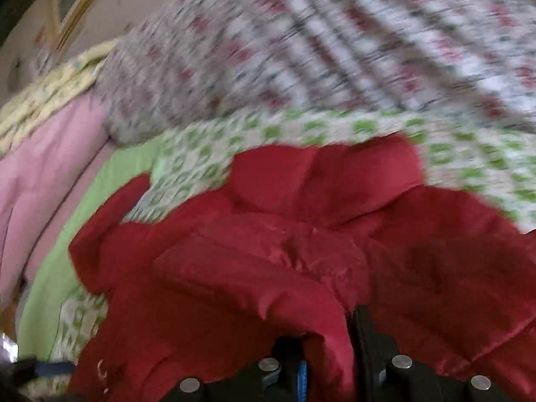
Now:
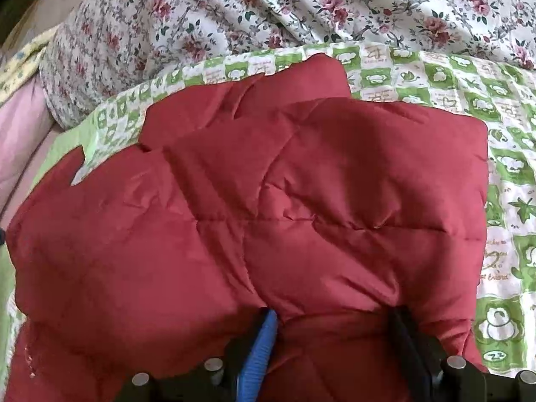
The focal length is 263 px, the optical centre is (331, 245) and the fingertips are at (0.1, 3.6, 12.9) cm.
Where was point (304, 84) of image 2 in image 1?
[390, 167]
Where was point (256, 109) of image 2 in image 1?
[346, 181]
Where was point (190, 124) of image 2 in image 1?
[282, 185]
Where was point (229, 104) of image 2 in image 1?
[319, 172]
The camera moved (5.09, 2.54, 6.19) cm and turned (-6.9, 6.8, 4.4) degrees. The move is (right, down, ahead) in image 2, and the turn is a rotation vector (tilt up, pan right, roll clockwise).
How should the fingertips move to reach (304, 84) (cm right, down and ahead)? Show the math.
Match in image 1: (390, 167)
Lens distortion: too large to triangulate
Estimated depth ~ 21.5 cm
Right of the camera ~ -2.6 cm
Down from the camera ~ -15.3 cm
From the fingertips = (right, down, depth) - fingertips = (-2.6, -15.3, 21.5) - (0.1, 3.6, 12.9) = (-2.7, -18.9, 8.6) cm
Would the fingertips close on that exact spot? no
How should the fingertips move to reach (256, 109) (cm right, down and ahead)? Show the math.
Match in image 1: (346, 181)
Lens distortion: too large to triangulate
Estimated depth ~ 21.9 cm
Right of the camera ~ -7.1 cm
Down from the camera ~ -13.0 cm
From the fingertips = (right, down, depth) - fingertips = (-7.1, -13.0, 21.9) - (0.1, 3.6, 12.9) = (-7.2, -16.6, 9.0) cm
Would the fingertips close on that exact spot? no
